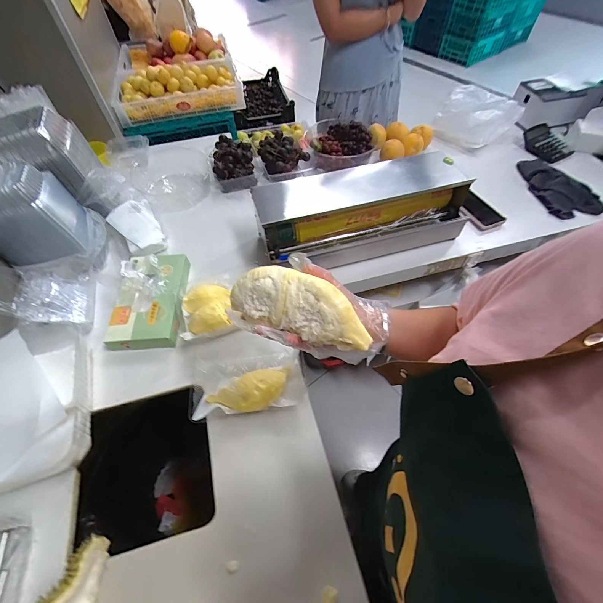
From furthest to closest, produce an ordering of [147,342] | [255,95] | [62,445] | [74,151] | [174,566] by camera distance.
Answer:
[255,95] → [74,151] → [147,342] → [62,445] → [174,566]

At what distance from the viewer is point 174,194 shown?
969 mm

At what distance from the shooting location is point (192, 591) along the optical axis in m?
0.43

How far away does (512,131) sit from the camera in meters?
1.06

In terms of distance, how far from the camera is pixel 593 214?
0.82 m

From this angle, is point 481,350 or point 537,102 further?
point 537,102

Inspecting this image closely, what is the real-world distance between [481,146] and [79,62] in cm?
127.1

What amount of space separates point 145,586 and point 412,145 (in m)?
1.27

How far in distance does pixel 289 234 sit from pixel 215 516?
1.969 feet

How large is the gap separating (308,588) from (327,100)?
59.40 inches

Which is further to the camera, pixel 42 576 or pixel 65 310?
pixel 65 310

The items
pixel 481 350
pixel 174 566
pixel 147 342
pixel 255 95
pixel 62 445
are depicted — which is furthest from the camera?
pixel 255 95

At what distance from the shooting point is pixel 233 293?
1.258 ft

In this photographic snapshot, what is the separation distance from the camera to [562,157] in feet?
3.19

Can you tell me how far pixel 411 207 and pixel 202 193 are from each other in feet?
2.10

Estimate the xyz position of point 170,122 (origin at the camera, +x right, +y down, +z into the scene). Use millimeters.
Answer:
(-477, -649, 1114)

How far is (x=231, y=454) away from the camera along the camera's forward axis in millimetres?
534

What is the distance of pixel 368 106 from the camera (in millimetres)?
1213

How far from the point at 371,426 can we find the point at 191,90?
151.2 cm

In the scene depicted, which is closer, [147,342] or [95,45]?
[147,342]

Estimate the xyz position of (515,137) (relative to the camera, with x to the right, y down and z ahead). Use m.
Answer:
(0.736, -0.565, 1.058)

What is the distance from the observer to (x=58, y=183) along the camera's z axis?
71.7 cm

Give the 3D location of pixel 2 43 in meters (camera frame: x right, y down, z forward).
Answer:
(-0.801, -0.690, 0.822)
